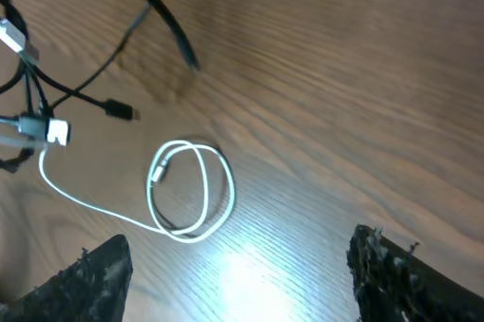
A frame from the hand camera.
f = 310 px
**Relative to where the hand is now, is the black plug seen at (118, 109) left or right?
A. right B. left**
B

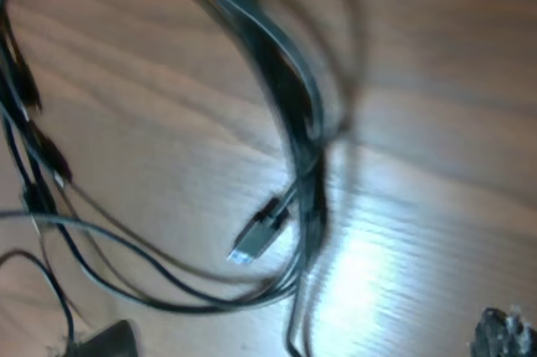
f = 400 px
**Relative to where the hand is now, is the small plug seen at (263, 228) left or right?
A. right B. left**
B

